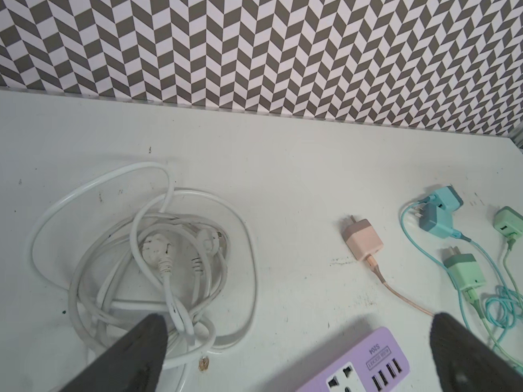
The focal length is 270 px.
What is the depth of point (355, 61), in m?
0.518
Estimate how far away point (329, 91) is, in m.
0.557
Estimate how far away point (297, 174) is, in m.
0.464
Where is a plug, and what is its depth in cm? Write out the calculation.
Pixel: (360, 235)
Endpoints: (347, 245), (373, 228)
Size in the image = √((373 − 347)² + (245 − 228)²) = 31 px
Real size ≈ 4.6 cm
Distance = focal length × real size / size in the image = 270 × 4.6 / 31 = 40.1 cm
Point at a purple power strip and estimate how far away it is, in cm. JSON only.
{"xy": [373, 366], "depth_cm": 28.8}
